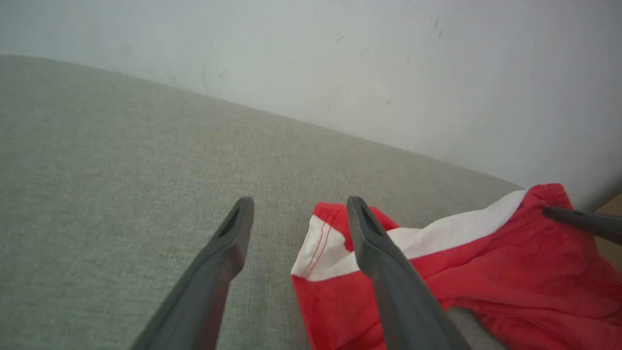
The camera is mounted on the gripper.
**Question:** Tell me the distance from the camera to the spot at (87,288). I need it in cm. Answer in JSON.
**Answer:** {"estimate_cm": 12.4}

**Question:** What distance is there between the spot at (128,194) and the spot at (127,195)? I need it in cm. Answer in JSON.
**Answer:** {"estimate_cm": 0.1}

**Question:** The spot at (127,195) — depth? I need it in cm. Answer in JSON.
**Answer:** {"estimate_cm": 17.2}

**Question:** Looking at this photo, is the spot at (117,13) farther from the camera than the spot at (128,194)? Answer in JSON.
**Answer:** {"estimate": true}

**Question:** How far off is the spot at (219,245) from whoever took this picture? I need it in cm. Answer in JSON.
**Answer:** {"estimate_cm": 7.8}

